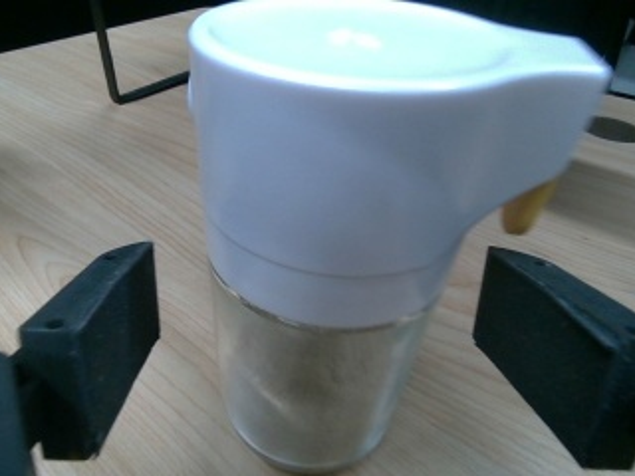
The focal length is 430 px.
> Estimate how far from the lens the surface at <600, 189> is. Use centimetres. Answer in a sentence.
I'd say 24.5 centimetres.
> Find the difference in distance from the camera, the surface at <159, 240> versus the surface at <610, 423>. Use centimetres. Tell me briefly.
About 11.3 centimetres further away.
> Estimate the distance between the camera and the surface at <28, 252>. Use centimetres. Answer in a sentence.
I'd estimate 16.8 centimetres.
> So is the surface at <362, 419> further from the camera than 21 centimetres, would you say?
nope
> What's the 3D distance the surface at <159, 240> to the surface at <503, 235>? Use centimetres. Answer in a sentence.
My estimate is 15.6 centimetres.
> please estimate depth for the surface at <34, 165>
Use centimetres. Answer in a sentence.
I'd say 21.7 centimetres.
> Estimate the distance between the camera and the surface at <503, 235>. Use centimetres. Tell me briefly.
20.8 centimetres, roughly.
